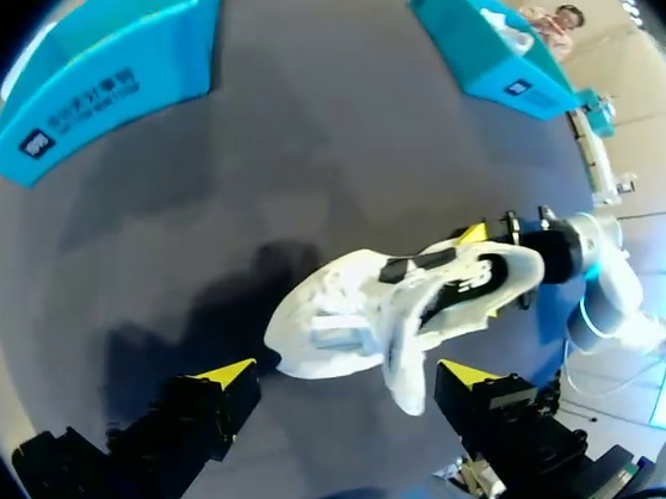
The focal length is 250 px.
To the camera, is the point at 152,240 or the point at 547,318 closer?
the point at 152,240

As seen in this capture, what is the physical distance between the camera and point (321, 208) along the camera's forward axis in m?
0.271

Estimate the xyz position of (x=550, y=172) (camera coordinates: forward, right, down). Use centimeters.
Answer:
(41.8, 51.6, -20.1)

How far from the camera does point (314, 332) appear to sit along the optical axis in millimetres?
187

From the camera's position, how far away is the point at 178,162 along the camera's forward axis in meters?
0.234

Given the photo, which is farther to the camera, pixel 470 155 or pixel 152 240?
pixel 470 155

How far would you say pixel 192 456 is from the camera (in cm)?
4.6

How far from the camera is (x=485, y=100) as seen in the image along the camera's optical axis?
368 millimetres

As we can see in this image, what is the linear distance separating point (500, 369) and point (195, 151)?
0.547 meters

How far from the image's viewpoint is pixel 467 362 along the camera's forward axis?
0.304m

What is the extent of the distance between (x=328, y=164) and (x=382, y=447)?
0.372 meters

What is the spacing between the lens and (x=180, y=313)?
22.4cm

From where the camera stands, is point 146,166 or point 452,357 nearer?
point 146,166

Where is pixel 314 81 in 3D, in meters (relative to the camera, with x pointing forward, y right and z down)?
(0.281, -0.028, -0.222)

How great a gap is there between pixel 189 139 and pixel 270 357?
26.2 centimetres

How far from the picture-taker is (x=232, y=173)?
249 mm

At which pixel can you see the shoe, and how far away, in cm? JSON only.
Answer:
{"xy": [351, 310], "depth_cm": 19.0}

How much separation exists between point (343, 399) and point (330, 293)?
15.2cm
